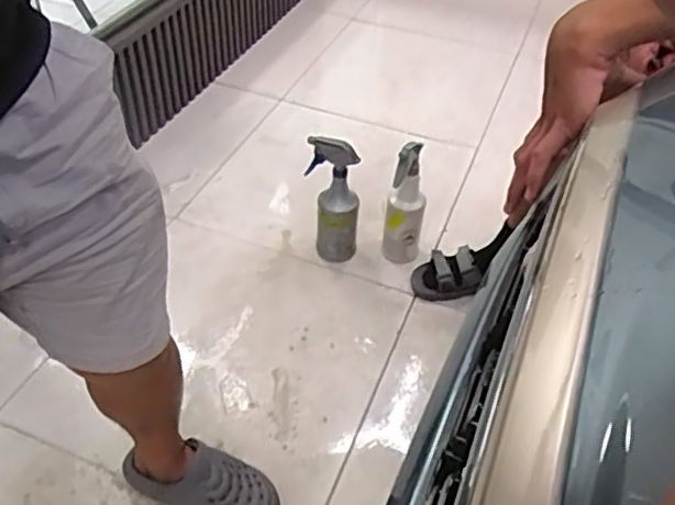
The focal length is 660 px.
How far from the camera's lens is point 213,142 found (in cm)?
181.2

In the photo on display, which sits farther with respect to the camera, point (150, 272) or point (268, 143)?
point (268, 143)

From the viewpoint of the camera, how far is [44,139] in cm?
56.4

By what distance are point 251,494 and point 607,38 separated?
32.66 inches

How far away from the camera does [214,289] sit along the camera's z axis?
144.8 cm

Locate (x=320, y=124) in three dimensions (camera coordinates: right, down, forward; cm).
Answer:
(-4.9, -36.7, 189.5)

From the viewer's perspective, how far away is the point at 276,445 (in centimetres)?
115.8

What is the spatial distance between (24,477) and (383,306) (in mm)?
743

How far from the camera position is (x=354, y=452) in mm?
1144

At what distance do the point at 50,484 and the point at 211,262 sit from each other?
57.7cm

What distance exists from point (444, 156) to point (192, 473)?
3.852 ft

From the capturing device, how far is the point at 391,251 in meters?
1.518

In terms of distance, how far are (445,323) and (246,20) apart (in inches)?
65.07

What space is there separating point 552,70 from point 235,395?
88.9cm

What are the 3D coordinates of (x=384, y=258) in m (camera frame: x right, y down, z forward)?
(0.109, 0.014, 1.539)

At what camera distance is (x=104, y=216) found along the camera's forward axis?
62.3 centimetres

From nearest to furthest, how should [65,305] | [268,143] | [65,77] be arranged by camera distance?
[65,77], [65,305], [268,143]

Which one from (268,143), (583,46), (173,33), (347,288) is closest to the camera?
(583,46)

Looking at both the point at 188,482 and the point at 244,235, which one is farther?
the point at 244,235

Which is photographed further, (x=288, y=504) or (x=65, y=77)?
(x=288, y=504)

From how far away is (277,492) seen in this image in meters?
1.090

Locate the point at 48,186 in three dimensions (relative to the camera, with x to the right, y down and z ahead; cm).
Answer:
(-25.0, -5.8, 57.2)

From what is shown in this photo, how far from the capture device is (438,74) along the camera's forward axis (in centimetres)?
272.3
